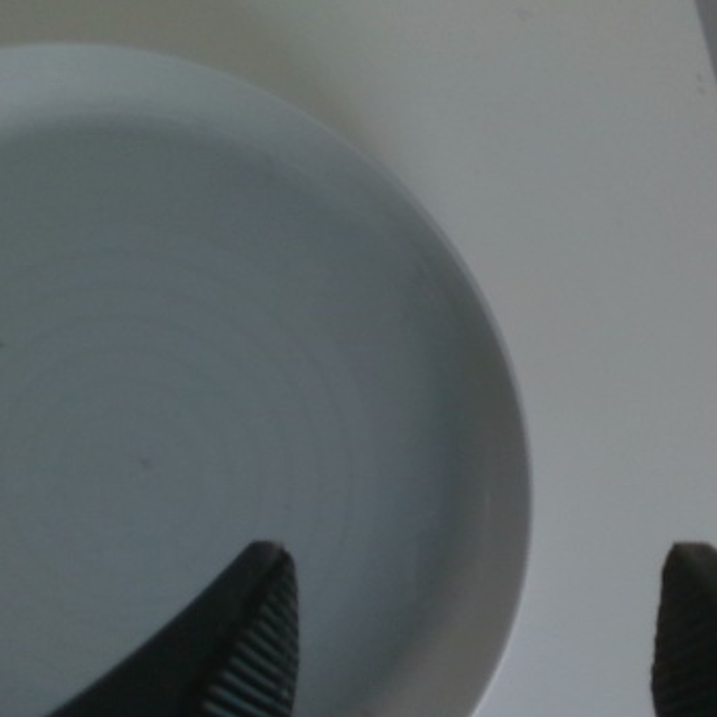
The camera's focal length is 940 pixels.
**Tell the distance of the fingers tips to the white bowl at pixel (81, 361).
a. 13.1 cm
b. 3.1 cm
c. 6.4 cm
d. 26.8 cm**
a.

